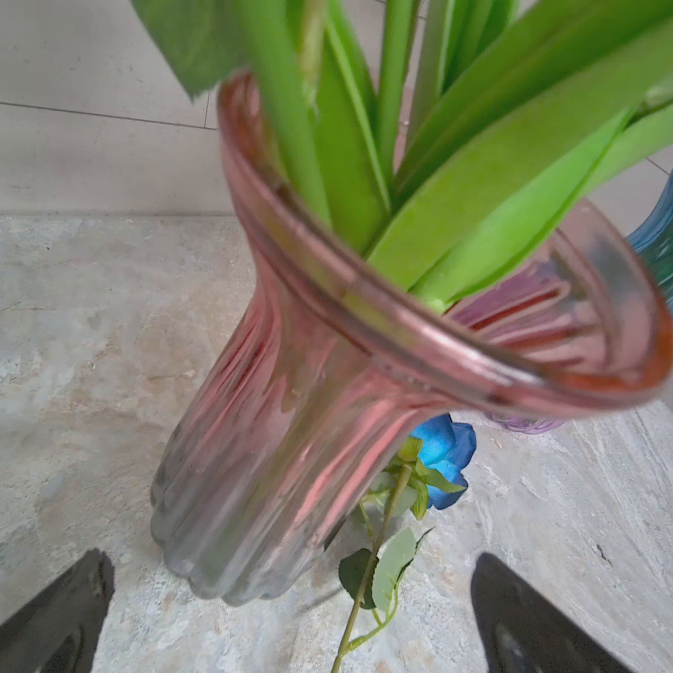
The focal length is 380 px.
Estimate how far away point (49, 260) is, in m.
0.297
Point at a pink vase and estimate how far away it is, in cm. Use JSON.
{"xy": [232, 510], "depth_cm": 14.4}
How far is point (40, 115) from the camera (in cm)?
28.9
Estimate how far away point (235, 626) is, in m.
0.205
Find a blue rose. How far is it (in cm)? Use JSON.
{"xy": [448, 440], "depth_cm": 25.0}
